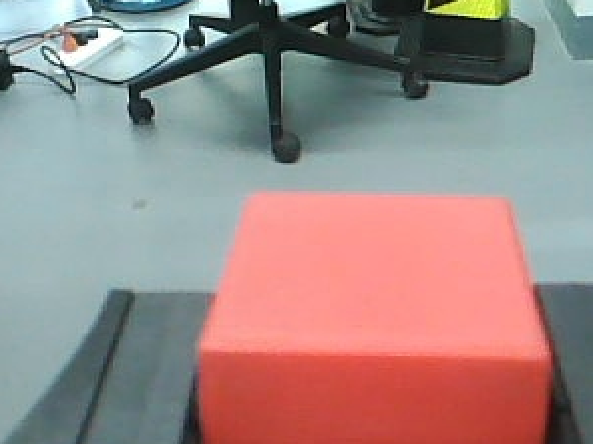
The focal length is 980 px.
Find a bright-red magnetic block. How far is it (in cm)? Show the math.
Position in the image: (377, 365)
Edges: (199, 394), (550, 394)
Size in the image = 550 - 199 = 351 px
True size: about 3.0 cm
Distance = focal length * true size / size in the image = 980 * 3.0 / 351 = 8.4 cm
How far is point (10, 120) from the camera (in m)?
2.18
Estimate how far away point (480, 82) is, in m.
2.24
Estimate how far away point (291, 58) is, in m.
2.41
